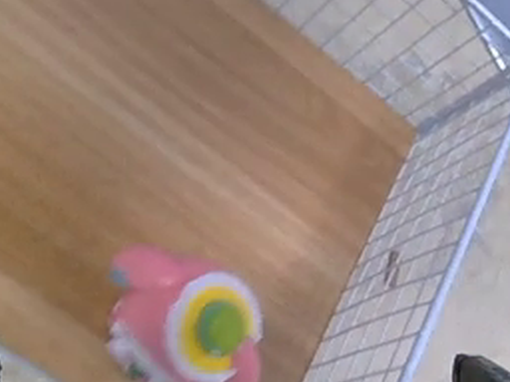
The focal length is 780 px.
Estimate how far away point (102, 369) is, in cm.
26.9
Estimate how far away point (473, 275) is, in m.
0.380
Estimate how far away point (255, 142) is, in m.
0.325
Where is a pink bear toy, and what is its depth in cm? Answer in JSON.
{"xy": [184, 317], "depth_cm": 22.7}
